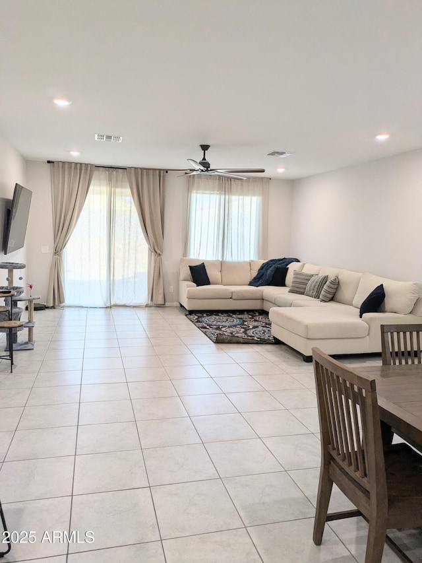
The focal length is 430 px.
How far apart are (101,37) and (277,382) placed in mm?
3169

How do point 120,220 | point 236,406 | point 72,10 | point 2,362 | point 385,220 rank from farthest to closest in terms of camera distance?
1. point 120,220
2. point 385,220
3. point 2,362
4. point 236,406
5. point 72,10

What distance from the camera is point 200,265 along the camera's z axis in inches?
313

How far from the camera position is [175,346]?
5422 millimetres

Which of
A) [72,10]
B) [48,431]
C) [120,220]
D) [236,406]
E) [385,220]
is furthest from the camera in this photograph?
[120,220]

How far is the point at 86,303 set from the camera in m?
7.91

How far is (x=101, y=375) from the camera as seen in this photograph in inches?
166

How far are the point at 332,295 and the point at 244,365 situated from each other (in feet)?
7.90

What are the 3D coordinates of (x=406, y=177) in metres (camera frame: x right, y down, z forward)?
(2.56, -1.35, 5.67)

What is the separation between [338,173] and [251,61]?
466 cm

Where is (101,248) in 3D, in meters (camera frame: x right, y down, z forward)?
(-1.99, -0.60, 7.90)

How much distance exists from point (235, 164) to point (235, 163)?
7 centimetres

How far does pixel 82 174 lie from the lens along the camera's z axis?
7.62 m

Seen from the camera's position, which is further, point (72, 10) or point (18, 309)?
point (18, 309)

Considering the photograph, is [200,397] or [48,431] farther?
[200,397]

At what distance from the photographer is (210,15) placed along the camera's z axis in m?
2.34

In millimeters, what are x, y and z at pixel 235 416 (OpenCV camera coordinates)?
(187, 1048, 3359)

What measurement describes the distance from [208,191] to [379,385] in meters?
6.71

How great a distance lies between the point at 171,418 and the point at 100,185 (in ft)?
18.2

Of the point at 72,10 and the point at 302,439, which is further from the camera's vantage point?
the point at 302,439

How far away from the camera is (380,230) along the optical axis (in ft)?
20.2

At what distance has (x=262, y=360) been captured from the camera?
4910 millimetres

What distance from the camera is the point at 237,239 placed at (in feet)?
28.2
